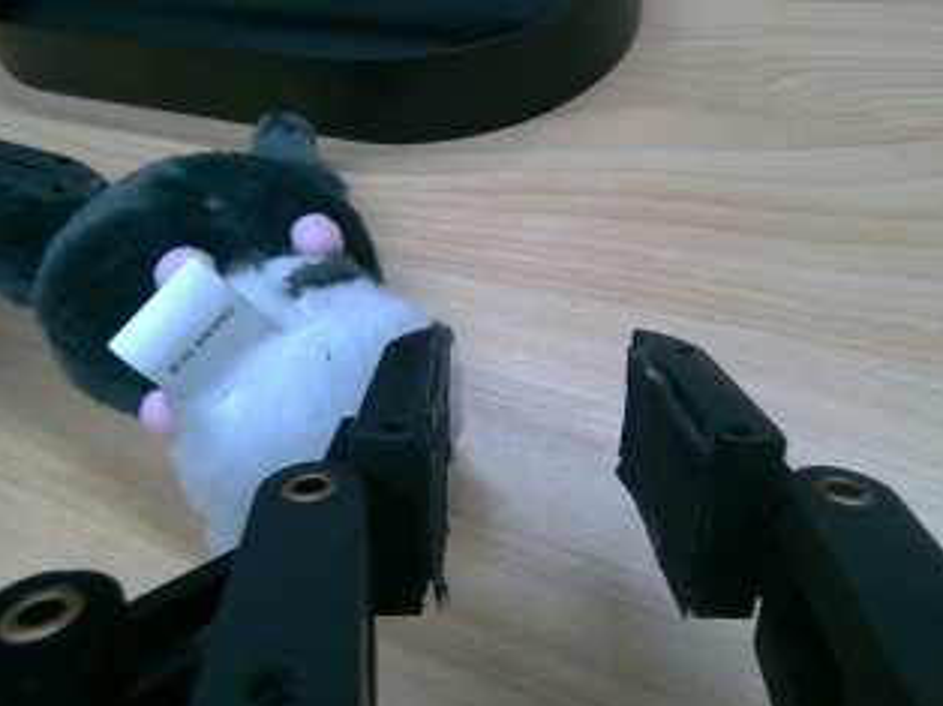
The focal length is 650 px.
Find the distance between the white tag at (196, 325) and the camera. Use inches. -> 3.5in
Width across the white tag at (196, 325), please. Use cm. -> 1.7cm
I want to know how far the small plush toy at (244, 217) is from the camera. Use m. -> 0.116m
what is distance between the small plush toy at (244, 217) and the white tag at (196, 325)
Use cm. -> 3.5cm
